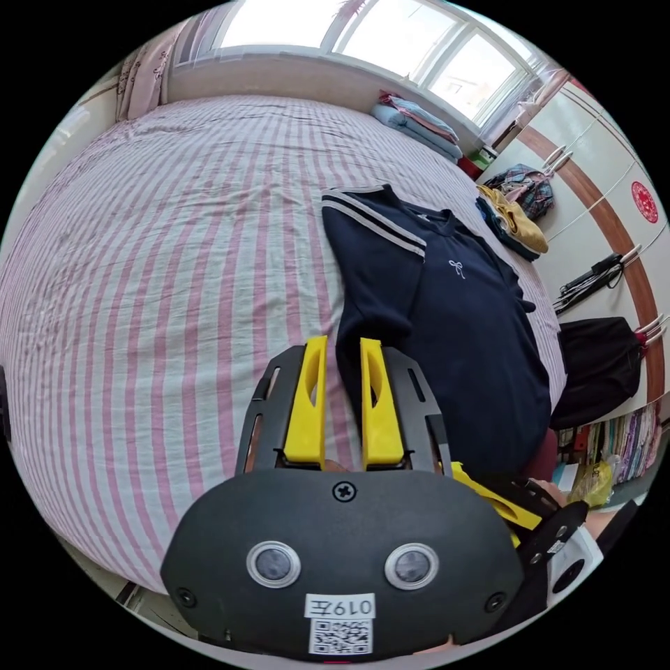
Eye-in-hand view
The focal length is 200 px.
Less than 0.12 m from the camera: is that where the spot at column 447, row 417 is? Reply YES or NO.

NO

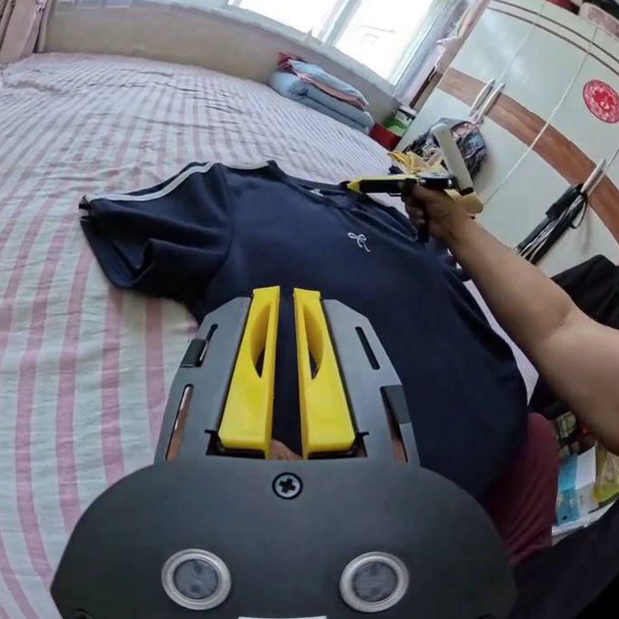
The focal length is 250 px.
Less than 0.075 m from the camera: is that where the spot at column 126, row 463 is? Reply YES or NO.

NO

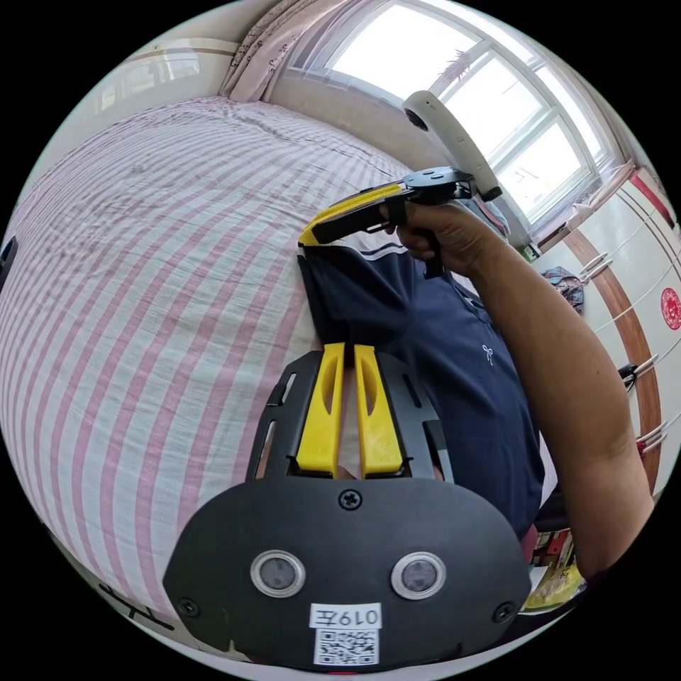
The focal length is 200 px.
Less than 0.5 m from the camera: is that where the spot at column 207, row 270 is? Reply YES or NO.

YES

